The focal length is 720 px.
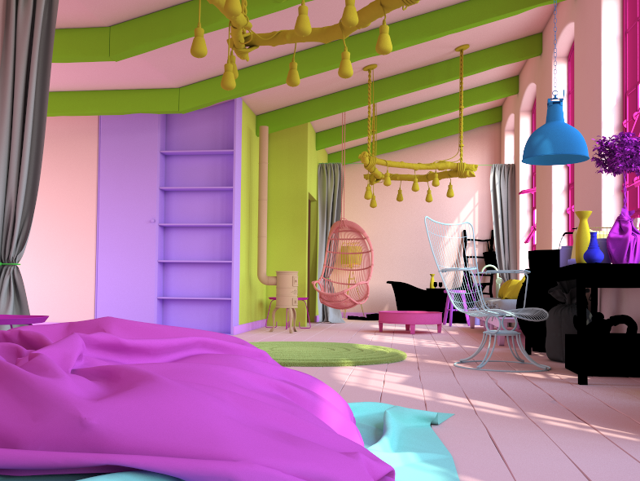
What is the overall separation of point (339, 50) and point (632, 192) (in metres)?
3.51

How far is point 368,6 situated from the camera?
4.57 meters

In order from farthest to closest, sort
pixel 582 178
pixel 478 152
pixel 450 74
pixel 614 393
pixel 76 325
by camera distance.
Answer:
pixel 478 152
pixel 450 74
pixel 582 178
pixel 614 393
pixel 76 325

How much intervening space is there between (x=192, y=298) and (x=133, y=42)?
367cm

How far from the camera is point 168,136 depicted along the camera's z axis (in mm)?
9522

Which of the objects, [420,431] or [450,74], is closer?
[420,431]

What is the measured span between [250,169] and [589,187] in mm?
4566

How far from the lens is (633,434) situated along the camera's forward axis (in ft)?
10.6

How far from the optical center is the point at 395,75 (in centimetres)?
1023

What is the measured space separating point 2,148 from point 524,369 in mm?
4141

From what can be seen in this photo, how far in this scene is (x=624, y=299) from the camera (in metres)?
6.18

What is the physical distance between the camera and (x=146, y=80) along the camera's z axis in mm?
8153

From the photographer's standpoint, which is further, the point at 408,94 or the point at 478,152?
the point at 478,152

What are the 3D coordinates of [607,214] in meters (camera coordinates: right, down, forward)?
(2.72, -0.24, 6.95)

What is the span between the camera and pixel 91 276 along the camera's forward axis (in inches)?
365

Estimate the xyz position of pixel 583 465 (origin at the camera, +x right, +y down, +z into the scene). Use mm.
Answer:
(962, 820, 2653)

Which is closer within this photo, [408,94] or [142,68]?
[142,68]

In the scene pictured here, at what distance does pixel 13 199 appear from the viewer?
4.60 m

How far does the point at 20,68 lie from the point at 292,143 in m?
6.87

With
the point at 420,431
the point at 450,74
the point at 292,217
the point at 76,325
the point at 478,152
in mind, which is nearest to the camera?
the point at 76,325

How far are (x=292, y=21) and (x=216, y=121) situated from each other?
238 centimetres

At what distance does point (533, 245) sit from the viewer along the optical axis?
11.7 metres

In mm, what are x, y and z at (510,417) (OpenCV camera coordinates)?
(951, 883, 3627)
